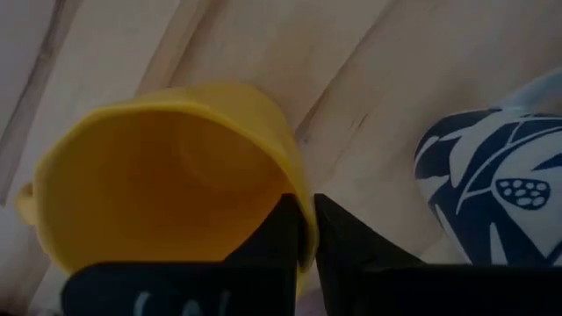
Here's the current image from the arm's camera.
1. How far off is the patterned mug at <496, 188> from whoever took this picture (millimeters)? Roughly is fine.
Maybe 107 mm.
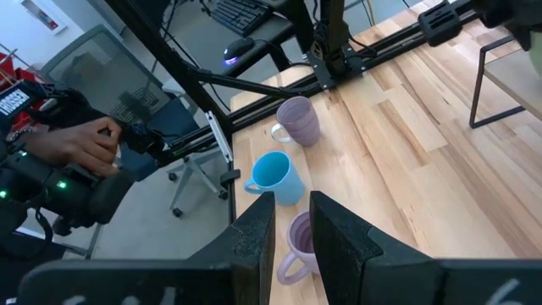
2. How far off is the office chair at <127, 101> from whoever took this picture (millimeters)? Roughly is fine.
Maybe 1752 mm.
